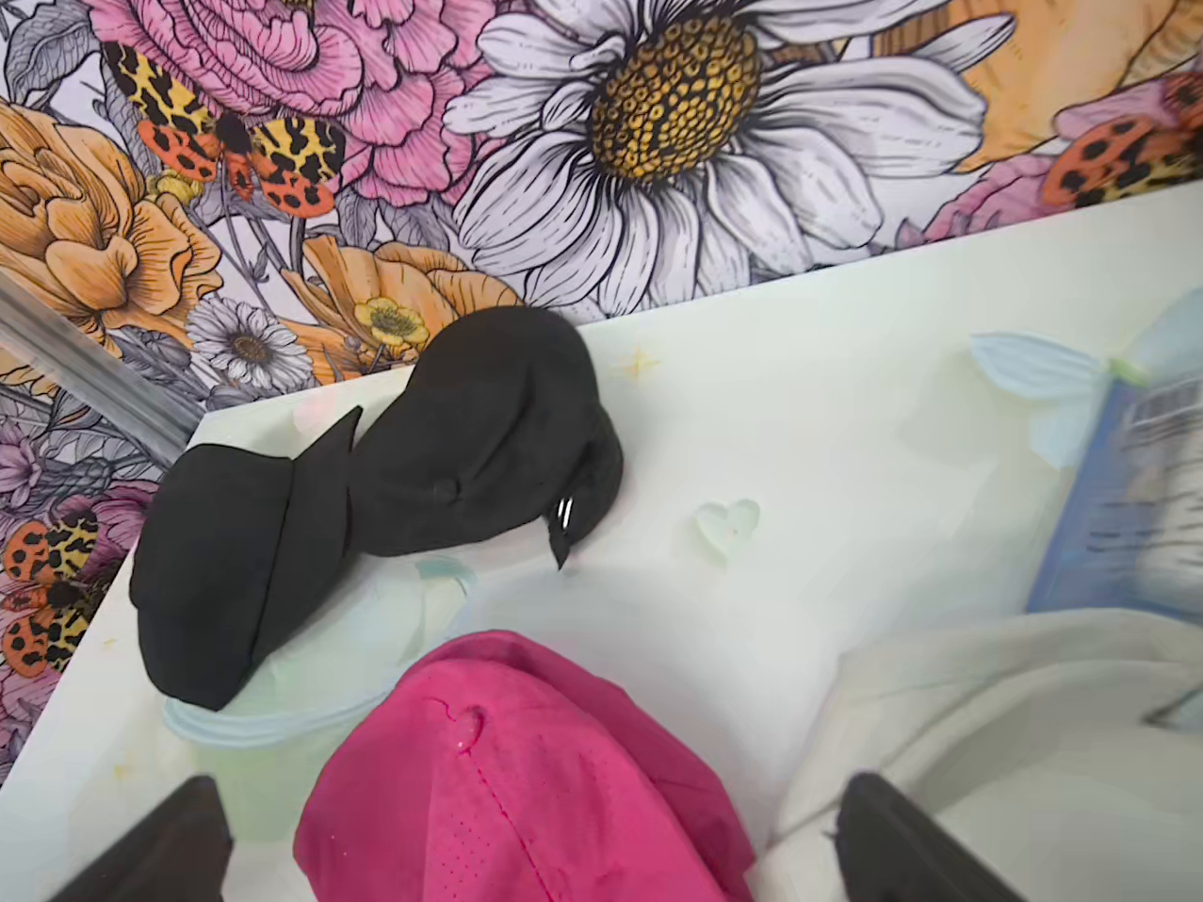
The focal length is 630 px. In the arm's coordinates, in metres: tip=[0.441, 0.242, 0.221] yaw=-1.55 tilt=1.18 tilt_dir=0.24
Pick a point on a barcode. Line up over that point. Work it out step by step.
Barcode: pixel (1165, 401)
Spot straight below the gripper: (774, 896)
Gap right in the image ≈ 0.186 m
Gap up in the image ≈ 0.154 m
Image right, in the arm's axes = (cos(yaw), sin(yaw)) = (cos(-1.55), sin(-1.55)) = (0.021, -1.000)
Image up, in the arm's axes = (-sin(yaw), cos(yaw)) = (1.000, 0.021)
Move = gap right * image right + gap up * image up = 0.186 * (0.021, -1.000) + 0.154 * (1.000, 0.021) = (0.158, -0.183) m
Target = tip + move = (0.441, 0.242) + (0.158, -0.183) = (0.599, 0.059) m
Length of the move = sqrt(0.158^2 + (-0.183)^2) = 0.242 m
Lined up before the move (within 0.02 m)? 0.242 >= 0.02, so no
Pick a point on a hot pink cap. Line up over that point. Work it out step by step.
Hot pink cap: pixel (519, 837)
Spot straight below the gripper: (774, 896)
Gap right in the image ≈ -0.090 m
Gap up in the image ≈ 0.019 m
Image right, in the arm's axes = (cos(yaw), sin(yaw)) = (cos(-1.55), sin(-1.55)) = (0.021, -1.000)
Image up, in the arm's axes = (-sin(yaw), cos(yaw)) = (1.000, 0.021)
Move = gap right * image right + gap up * image up = -0.090 * (0.021, -1.000) + 0.019 * (1.000, 0.021) = (0.017, 0.090) m
Target = tip + move = (0.441, 0.242) + (0.017, 0.090) = (0.458, 0.332) m
Length of the move = sqrt(0.017^2 + 0.090^2) = 0.092 m
Lined up before the move (within 0.02 m)? 0.092 >= 0.02, so no
